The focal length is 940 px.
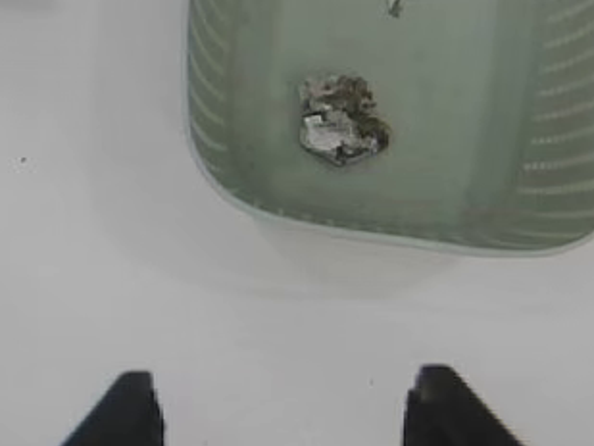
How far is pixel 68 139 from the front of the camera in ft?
1.263

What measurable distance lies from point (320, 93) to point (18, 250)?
137mm

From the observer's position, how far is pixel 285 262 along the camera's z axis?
1.268 feet

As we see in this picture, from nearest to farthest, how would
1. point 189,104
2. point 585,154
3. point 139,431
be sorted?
1. point 139,431
2. point 189,104
3. point 585,154

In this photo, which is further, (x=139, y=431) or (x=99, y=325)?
(x=99, y=325)

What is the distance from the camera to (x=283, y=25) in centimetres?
39.5

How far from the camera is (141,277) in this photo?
0.381m

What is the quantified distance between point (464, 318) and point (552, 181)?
68mm

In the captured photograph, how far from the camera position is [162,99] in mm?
390

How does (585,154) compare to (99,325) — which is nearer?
(585,154)

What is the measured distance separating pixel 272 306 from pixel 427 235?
0.069 m

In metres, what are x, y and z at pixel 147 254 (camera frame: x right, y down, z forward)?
(-0.061, 0.013, 0.383)

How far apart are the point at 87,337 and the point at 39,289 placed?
2.7 cm

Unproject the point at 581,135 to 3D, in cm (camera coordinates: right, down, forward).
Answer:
(10.6, -3.3, 35.4)

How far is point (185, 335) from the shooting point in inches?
14.98

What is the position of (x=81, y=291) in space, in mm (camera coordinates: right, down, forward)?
(-86, 27, 379)

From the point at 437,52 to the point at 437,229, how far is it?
0.076 meters

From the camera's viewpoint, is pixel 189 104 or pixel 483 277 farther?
pixel 483 277

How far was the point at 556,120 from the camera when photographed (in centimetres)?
37.6

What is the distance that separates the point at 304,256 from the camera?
0.387m

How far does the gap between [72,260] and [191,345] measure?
2.32 inches

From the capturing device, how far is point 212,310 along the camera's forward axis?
1.254 ft

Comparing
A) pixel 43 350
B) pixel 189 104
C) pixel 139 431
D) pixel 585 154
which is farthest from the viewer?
pixel 43 350
